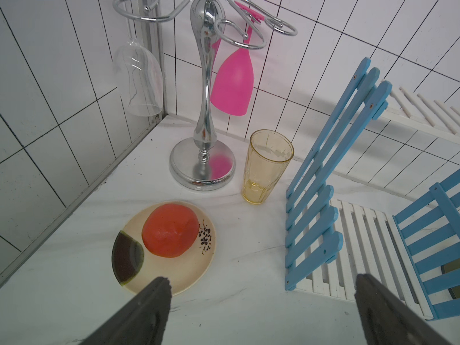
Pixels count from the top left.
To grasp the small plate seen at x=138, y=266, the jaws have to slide left.
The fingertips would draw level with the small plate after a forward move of 136 mm.
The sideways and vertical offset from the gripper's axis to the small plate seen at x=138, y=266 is 174 mm to the left and 160 mm down.
